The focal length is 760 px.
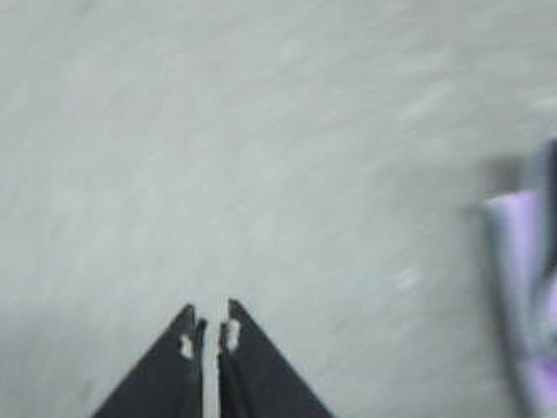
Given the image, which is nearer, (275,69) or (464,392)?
(464,392)

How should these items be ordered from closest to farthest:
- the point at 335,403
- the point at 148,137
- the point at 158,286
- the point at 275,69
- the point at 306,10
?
the point at 335,403
the point at 158,286
the point at 148,137
the point at 275,69
the point at 306,10

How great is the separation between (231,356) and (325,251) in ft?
0.866

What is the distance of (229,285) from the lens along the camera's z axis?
13.98 inches

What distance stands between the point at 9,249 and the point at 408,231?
193mm

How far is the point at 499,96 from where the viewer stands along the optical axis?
1.424 feet

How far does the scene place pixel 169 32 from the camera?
0.447m

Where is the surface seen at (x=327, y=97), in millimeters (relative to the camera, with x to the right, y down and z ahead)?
(27, -62, 426)

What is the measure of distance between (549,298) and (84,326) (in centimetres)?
20.1

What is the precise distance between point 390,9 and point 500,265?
0.184 meters

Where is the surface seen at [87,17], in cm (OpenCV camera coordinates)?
(-11.6, -11.7, 45.0)

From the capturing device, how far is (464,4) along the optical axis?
47.6cm

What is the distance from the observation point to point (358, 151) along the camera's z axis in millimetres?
406

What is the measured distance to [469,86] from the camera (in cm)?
43.7

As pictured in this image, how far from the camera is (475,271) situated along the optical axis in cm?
36.9

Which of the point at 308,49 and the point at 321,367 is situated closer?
the point at 321,367

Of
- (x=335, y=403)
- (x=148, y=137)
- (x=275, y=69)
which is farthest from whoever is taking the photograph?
(x=275, y=69)

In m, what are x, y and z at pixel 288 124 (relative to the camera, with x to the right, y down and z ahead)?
(0.006, -0.046, 0.412)

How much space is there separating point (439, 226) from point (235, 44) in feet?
0.528

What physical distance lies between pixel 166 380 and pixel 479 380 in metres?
0.266

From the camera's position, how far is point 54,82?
419 mm

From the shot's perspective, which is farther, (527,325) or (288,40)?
(288,40)

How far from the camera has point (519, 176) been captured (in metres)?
0.403
